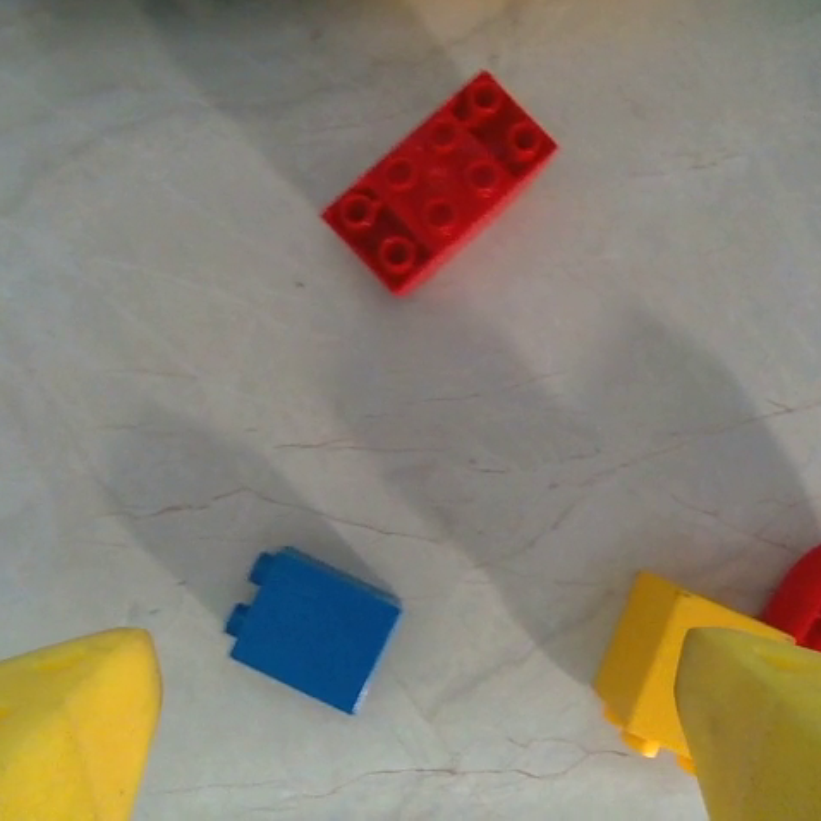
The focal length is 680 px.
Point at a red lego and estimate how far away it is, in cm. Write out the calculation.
Location: (435, 189)
Opposite edges: (361, 257), (522, 109)
Apparent size = √((522 − 361)² + (257 − 109)²) = 219 px
Physical size ≈ 6.2 cm
Depth = focal length × physical size ÷ apparent size = 680 × 6.2 ÷ 219 = 19.3 cm
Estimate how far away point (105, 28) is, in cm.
20.9
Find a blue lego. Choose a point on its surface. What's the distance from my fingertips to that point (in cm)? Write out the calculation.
Where the fingertips would meet: at (418, 666), depth ≈ 9.3 cm
Blue lego: at (316, 627), depth ≈ 18.4 cm
Ahead = object depth − fingertip depth = 18.4 − 9.3 = 9.1 cm
Right of the fingertips ≈ -2.7 cm
Down from the fingertips ≈ 2.4 cm
Total distance = √(ahead² + right² + down²) = √(9.1² + (-2.7)² + 2.4²) = 9.8 cm
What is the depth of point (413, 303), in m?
0.206
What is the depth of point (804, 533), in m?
0.203
